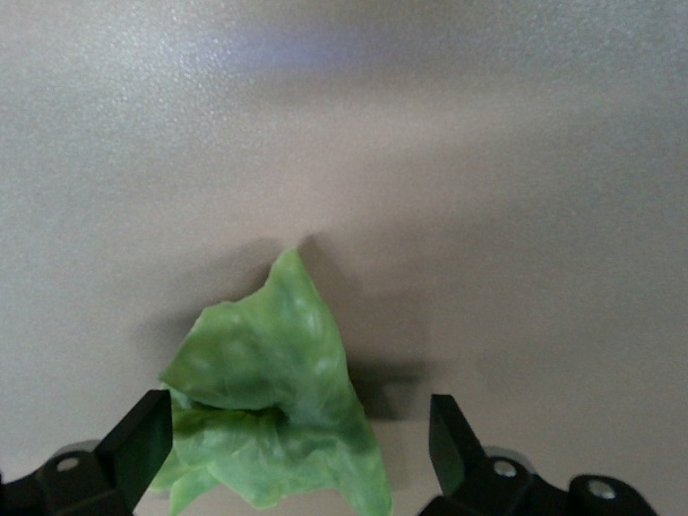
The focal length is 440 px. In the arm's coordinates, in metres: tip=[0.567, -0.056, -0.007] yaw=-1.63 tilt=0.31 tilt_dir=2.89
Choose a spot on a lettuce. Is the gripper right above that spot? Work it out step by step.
Lettuce: pixel (271, 414)
Going straight down, the gripper lands at: (301, 415)
Offset right in the picture ≈ -0.009 m
Offset up in the picture ≈ 0.013 m
Picture right, in the arm's axes = (cos(yaw), sin(yaw)) = (cos(-1.63), sin(-1.63)) = (-0.059, -0.998)
Picture up, in the arm's axes = (-sin(yaw), cos(yaw)) = (0.998, -0.059)
Move = offset right × picture right + offset up × picture up = -0.009 × (-0.059, -0.998) + 0.013 × (0.998, -0.059) = (0.014, 0.008) m
Goal = tip + move = (0.567, -0.056) + (0.014, 0.008) = (0.581, -0.048) m
Distance to move = √(0.014² + 0.008²) = 0.016 m
Lined up (within 0.02 m)? 0.016 < 0.02, so yes
